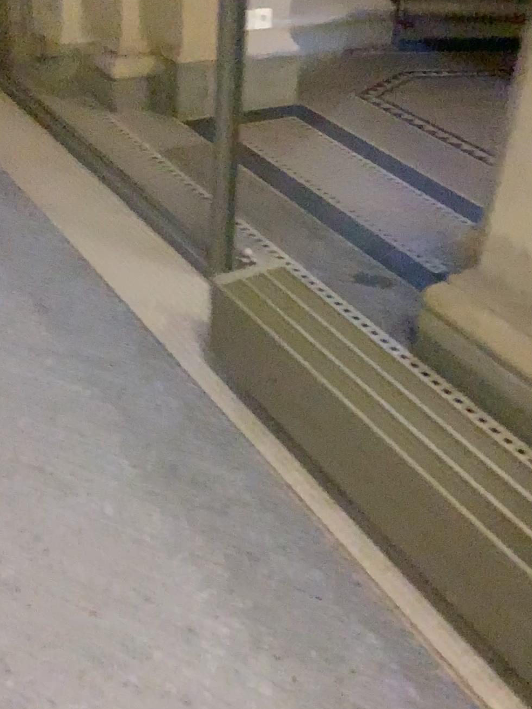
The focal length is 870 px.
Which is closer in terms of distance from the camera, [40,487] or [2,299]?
[40,487]

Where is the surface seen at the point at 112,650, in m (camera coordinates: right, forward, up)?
(-0.26, 1.54, -0.51)

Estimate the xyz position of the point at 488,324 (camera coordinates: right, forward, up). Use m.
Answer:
(0.56, 2.14, 0.08)

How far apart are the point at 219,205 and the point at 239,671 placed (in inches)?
49.7

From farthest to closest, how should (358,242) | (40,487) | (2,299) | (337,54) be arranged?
(337,54)
(358,242)
(2,299)
(40,487)

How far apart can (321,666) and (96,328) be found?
3.77 ft

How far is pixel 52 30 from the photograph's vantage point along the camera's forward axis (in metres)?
3.74

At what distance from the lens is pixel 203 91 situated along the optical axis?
3.59 meters

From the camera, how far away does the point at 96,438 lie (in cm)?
198

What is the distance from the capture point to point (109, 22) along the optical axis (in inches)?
141

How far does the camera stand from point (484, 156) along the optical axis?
3.53 m

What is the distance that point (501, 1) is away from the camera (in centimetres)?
475

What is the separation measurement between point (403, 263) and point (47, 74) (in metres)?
1.99

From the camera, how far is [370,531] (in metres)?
1.80

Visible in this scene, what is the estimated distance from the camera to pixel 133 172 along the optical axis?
3149mm

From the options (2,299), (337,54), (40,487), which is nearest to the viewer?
(40,487)

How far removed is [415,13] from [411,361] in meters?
2.96

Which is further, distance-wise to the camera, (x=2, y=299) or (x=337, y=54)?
(x=337, y=54)

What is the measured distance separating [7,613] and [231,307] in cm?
82

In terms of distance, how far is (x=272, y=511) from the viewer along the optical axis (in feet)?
5.98

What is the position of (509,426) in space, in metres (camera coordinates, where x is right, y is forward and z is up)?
(0.61, 2.17, -0.18)

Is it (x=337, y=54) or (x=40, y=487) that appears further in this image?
(x=337, y=54)

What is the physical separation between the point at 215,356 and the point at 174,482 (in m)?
0.42
